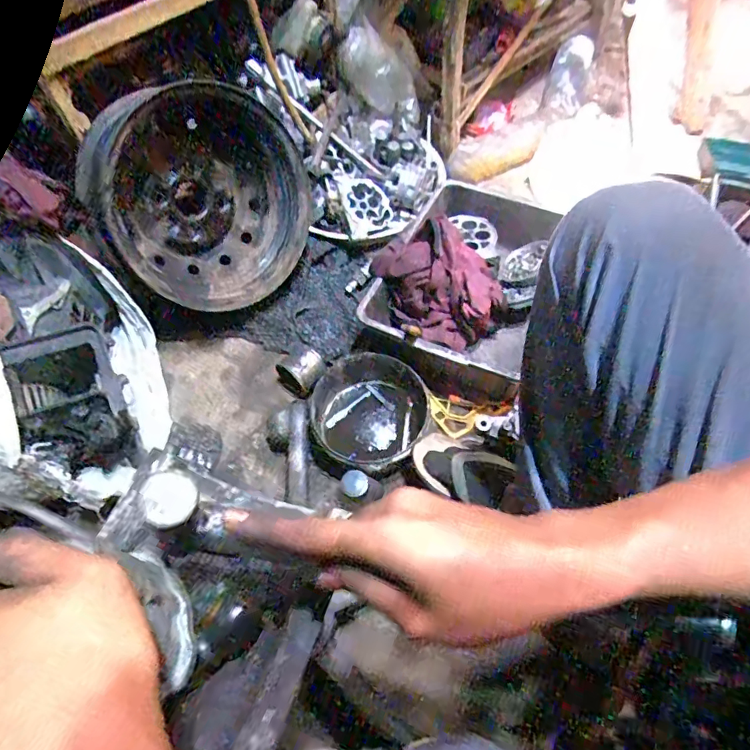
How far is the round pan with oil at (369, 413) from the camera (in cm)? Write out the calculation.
Edges: (370, 352), (370, 475)
Actual size ≈ 20.6 cm
Apparent size = 475 - 352 = 123 px
Focal length ≈ 500 px
Depth = focal length × actual size / apparent size = 500 × 20.6 / 123 = 83.7 cm
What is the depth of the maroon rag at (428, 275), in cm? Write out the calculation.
Edges: (397, 240), (465, 350)
Actual size ≈ 21.9 cm
Apparent size = √((465 - 397)² + (350 - 240)²) = 129 px
Depth = focal length × actual size / apparent size = 500 × 21.9 / 129 = 84.9 cm
